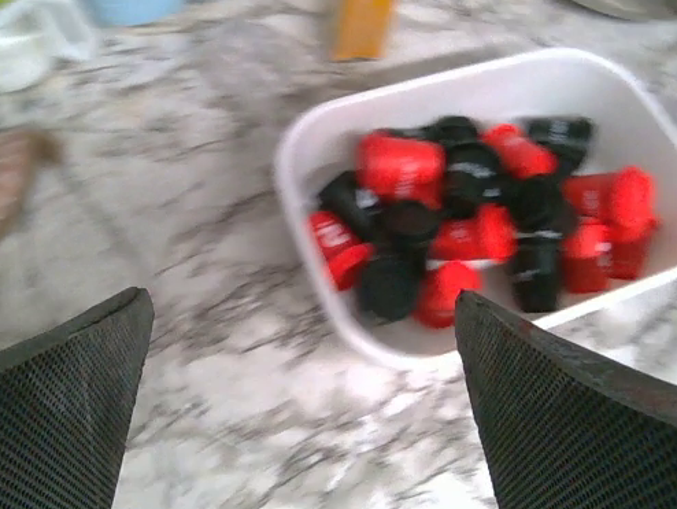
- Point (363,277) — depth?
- ~31.3 centimetres
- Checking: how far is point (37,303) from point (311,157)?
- ~18.7 centimetres
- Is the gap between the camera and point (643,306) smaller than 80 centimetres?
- yes
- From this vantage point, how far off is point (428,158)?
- ~31.8 centimetres
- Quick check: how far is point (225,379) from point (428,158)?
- ~17.4 centimetres
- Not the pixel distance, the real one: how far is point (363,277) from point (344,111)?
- ~9.9 centimetres
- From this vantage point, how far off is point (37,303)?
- ~30.8 centimetres
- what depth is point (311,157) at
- ~33.3 centimetres
